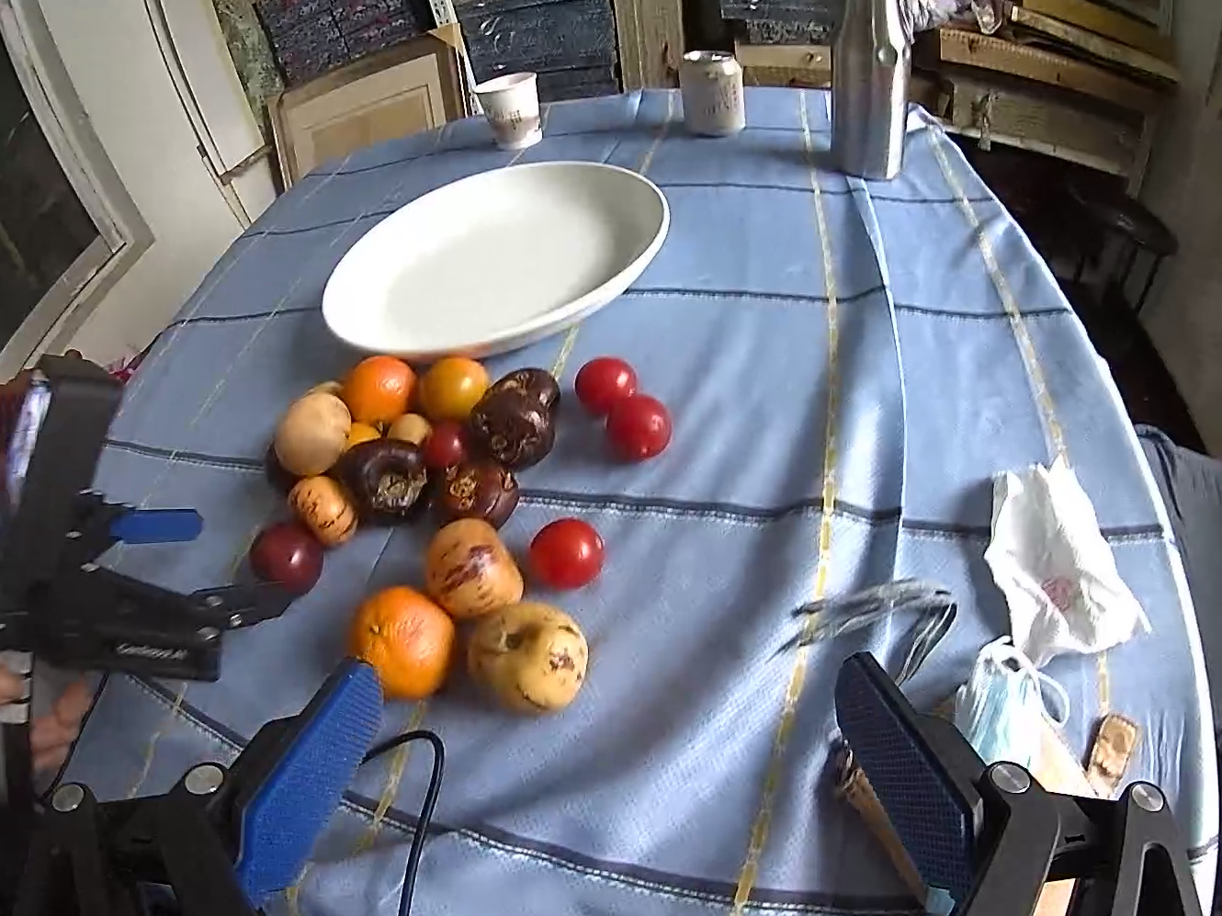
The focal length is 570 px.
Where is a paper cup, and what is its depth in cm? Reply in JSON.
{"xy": [508, 100], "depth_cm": 50.1}
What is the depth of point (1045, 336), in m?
0.271
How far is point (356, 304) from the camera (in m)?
0.375
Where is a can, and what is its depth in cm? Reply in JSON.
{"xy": [712, 96], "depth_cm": 45.7}
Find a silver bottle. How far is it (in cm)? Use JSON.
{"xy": [871, 46], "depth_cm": 31.6}
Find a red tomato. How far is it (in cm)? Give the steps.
Position in the image: (564, 556)
Edge pixels: (529, 554), (604, 554)
Size in pixels = 604 - 529 = 75 px
Real size ~ 3.1 cm
Depth = focal length * real size / size in pixels = 570 * 3.1 / 75 = 23.6 cm
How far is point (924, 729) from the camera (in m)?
0.080
